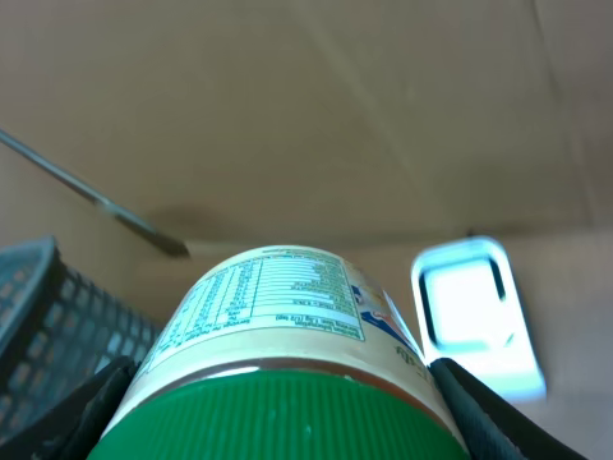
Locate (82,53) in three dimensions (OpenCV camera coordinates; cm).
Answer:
(-24.2, -19.1, 43.5)

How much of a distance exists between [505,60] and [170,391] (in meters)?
0.316

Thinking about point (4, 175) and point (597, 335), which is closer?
point (597, 335)

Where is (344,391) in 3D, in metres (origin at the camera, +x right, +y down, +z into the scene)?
(0.006, 0.025, 0.065)

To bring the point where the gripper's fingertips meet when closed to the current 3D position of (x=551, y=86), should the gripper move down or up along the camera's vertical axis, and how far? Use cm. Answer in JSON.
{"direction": "up", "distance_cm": 13.8}

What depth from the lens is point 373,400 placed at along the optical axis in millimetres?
66

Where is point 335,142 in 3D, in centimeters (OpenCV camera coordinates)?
(2.9, -9.0, 42.9)

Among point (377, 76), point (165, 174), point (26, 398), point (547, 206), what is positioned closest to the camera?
point (377, 76)

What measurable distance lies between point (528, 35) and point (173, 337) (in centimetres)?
29.9

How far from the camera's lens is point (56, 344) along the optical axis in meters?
0.492

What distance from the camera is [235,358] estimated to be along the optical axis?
0.230ft

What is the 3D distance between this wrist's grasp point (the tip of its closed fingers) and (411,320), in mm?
407

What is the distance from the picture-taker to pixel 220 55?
1.222 ft

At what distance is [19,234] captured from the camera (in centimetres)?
80.6

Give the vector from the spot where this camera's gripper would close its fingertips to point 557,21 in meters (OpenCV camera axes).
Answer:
(0.161, -0.166, 0.167)

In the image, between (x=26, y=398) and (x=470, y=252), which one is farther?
(x=26, y=398)

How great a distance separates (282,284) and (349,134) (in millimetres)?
341

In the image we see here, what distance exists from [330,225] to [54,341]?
0.384 meters

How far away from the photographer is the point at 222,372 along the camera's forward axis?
2.69 inches

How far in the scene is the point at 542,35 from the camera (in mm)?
272

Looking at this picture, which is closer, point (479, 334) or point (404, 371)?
point (404, 371)

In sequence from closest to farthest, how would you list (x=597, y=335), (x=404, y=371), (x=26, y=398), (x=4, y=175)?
(x=404, y=371)
(x=597, y=335)
(x=26, y=398)
(x=4, y=175)

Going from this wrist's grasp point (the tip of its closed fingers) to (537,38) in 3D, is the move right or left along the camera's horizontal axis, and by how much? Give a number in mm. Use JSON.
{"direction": "right", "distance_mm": 155}

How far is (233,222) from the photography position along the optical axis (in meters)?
0.713

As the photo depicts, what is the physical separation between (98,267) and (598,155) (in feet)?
3.047

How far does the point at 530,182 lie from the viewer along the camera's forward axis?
0.392 m

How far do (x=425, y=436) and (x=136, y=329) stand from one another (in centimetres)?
60.5
